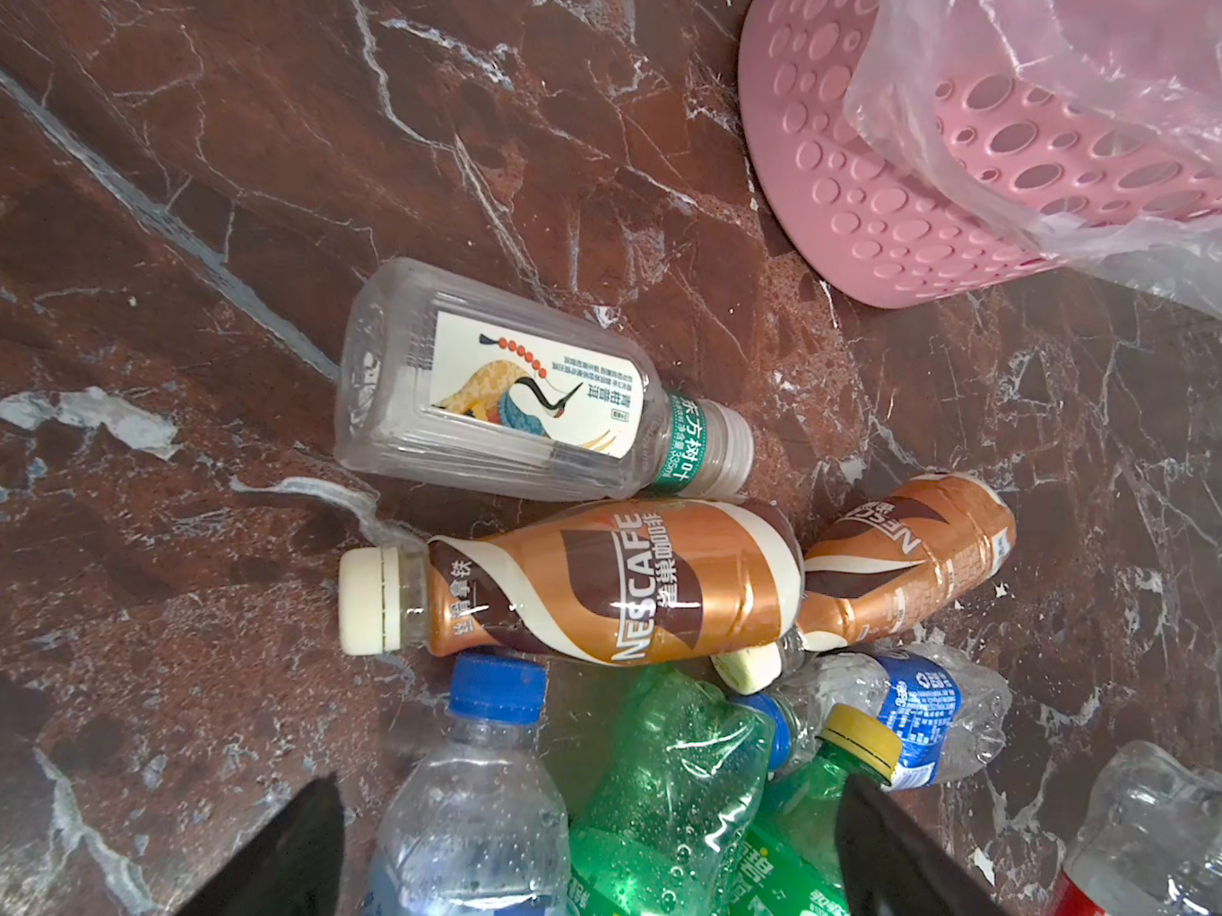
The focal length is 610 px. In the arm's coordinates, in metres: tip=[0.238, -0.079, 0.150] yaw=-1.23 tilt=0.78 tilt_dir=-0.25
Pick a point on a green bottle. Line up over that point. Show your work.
Green bottle: at (654, 836)
Where the gripper would land: (390, 679)
Offset right in the picture ≈ 0.078 m
Offset up in the picture ≈ -0.046 m
Picture right, in the arm's axes = (cos(yaw), sin(yaw)) = (cos(-1.23), sin(-1.23)) = (0.334, -0.942)
Picture up, in the arm's axes = (-sin(yaw), cos(yaw)) = (0.942, 0.334)
Move = offset right · picture right + offset up · picture up = 0.078 · (0.334, -0.942) + (-0.046) · (0.942, 0.334) = (-0.017, -0.089) m
New position = tip + move = (0.238, -0.079) + (-0.017, -0.089) = (0.221, -0.168) m
Distance to move = √((-0.017)² + (-0.089)²) = 0.091 m
Lined up to begin with (within 0.02 m)? 0.091 ≥ 0.02, so no
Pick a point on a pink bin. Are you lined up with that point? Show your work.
Pink bin: at (875, 228)
Where the gripper would land: (390, 679)
Offset right in the picture ≈ 0.210 m
Offset up in the picture ≈ 0.192 m
Picture right, in the arm's axes = (cos(yaw), sin(yaw)) = (cos(-1.23), sin(-1.23)) = (0.334, -0.942)
Picture up, in the arm's axes = (-sin(yaw), cos(yaw)) = (0.942, 0.334)
Move = offset right · picture right + offset up · picture up = 0.210 · (0.334, -0.942) + 0.192 · (0.942, 0.334) = (0.251, -0.134) m
New position = tip + move = (0.238, -0.079) + (0.251, -0.134) = (0.489, -0.213) m
Distance to move = √(0.251² + (-0.134)²) = 0.285 m
Lined up (within 0.02 m)? 0.285 ≥ 0.02, so no
